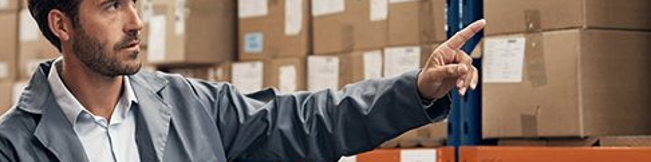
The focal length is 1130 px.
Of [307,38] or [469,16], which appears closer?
[469,16]

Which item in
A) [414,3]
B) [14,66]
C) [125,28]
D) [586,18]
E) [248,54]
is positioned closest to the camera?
[125,28]

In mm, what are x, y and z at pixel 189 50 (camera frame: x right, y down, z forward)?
(-432, -98, 3626)

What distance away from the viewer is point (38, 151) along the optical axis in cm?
208

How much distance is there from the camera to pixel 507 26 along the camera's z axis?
107 inches

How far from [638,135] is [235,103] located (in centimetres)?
92

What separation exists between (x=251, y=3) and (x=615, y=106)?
4.62ft

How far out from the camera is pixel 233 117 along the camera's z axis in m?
2.31

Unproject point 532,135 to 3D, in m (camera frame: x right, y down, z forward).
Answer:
(0.49, 0.13, 2.64)

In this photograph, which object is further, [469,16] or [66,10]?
[469,16]

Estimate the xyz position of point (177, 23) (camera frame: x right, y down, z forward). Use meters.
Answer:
(-0.48, -0.19, 3.68)

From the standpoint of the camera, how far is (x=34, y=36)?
448 centimetres

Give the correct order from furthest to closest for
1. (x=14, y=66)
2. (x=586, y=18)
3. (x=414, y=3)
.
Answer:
(x=14, y=66)
(x=414, y=3)
(x=586, y=18)

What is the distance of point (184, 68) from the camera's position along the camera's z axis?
379 centimetres

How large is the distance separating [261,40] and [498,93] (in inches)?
41.4

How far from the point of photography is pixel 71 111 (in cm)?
212

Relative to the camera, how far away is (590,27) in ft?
8.34

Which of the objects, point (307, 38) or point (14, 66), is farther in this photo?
point (14, 66)

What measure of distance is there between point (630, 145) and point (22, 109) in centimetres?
127

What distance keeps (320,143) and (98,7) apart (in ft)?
1.72

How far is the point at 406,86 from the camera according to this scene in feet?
7.14

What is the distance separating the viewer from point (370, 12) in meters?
3.20

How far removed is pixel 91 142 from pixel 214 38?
1.55 m
